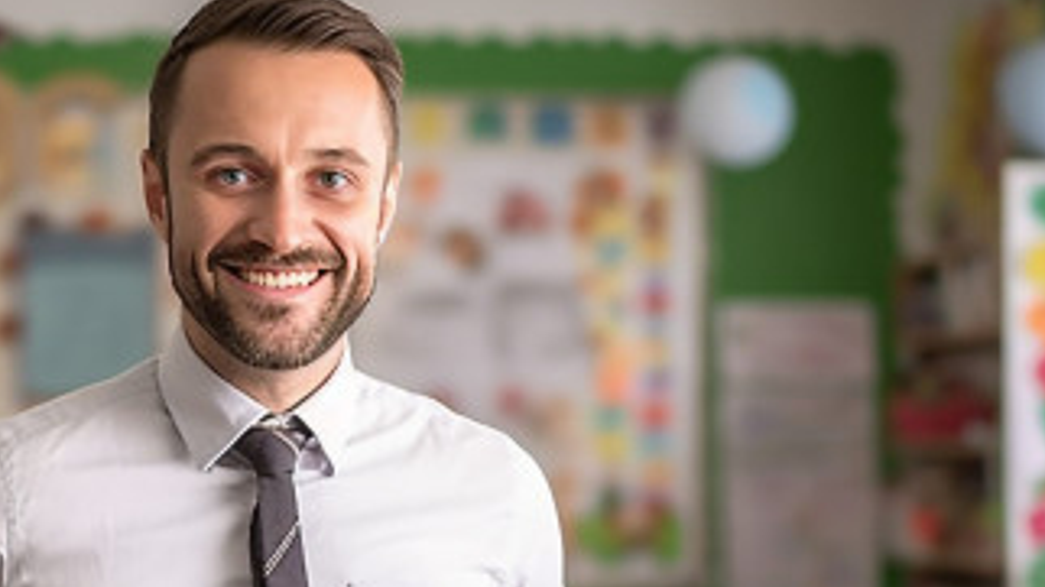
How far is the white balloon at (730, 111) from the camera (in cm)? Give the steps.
Edge pixels: (678, 110), (796, 110)
True span ≈ 30.5 cm
Span in the image = 796 - 678 = 118 px
Focal length ≈ 2260 px
Distance = focal length × true span / span in the image = 2260 × 30.5 / 118 = 584.2 cm
